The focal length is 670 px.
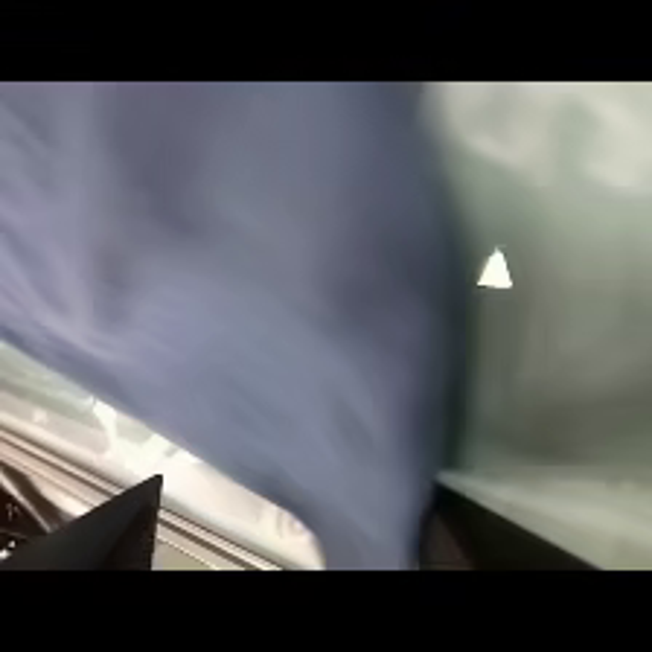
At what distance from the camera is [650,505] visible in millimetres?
147

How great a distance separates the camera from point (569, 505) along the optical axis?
160mm

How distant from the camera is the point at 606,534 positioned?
159 millimetres

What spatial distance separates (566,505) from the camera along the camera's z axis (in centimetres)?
16.0

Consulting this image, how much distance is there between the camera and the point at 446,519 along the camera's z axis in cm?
16.8

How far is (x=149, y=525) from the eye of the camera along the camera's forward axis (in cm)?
18.1

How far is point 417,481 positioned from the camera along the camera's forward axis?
0.193 m

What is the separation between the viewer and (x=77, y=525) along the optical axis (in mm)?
154

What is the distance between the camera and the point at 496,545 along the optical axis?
0.145 metres
